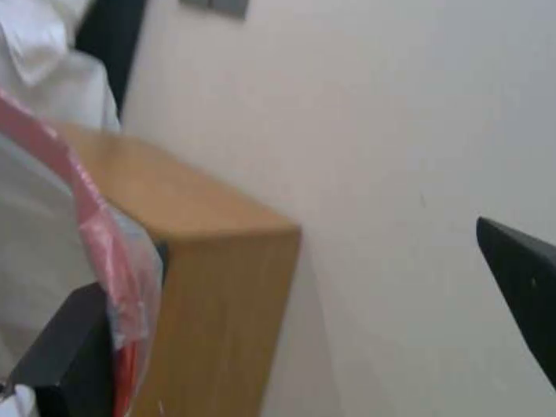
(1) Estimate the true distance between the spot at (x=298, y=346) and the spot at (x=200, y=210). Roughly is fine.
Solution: ~11in
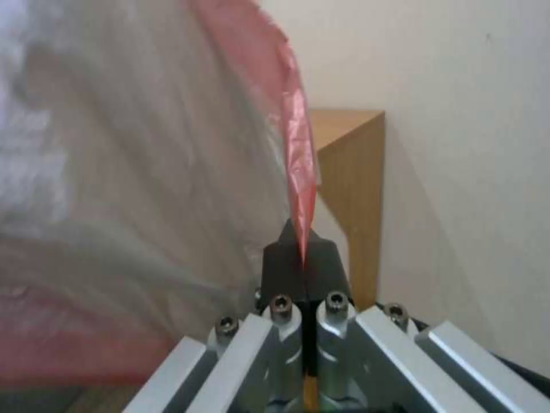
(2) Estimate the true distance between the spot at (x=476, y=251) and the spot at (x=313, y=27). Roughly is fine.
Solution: ~21in
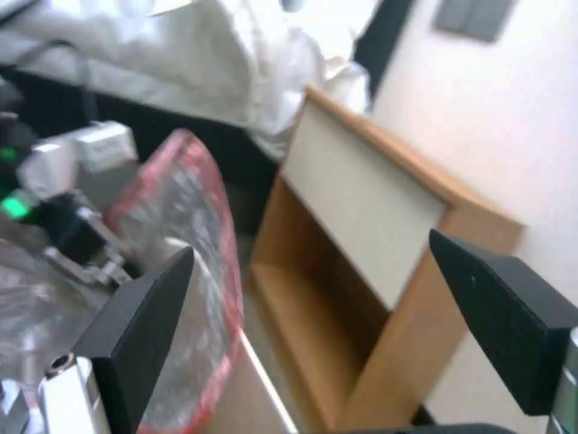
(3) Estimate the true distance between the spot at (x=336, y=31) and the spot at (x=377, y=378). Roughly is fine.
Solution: ~25in
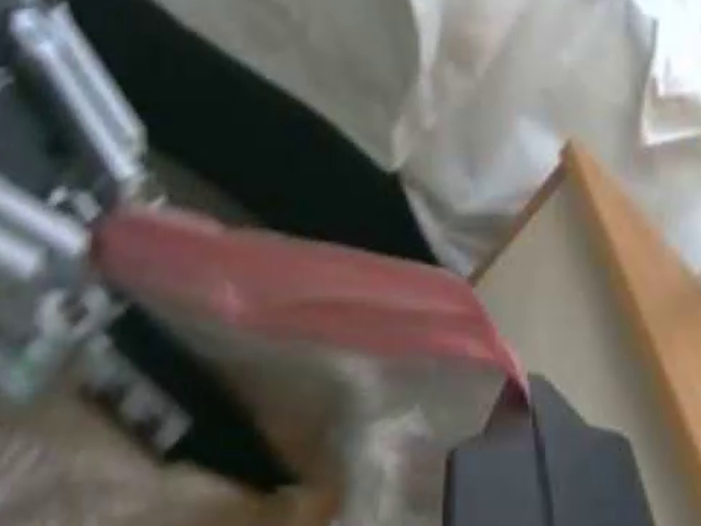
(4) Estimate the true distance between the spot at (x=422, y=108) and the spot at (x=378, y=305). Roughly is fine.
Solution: ~14in
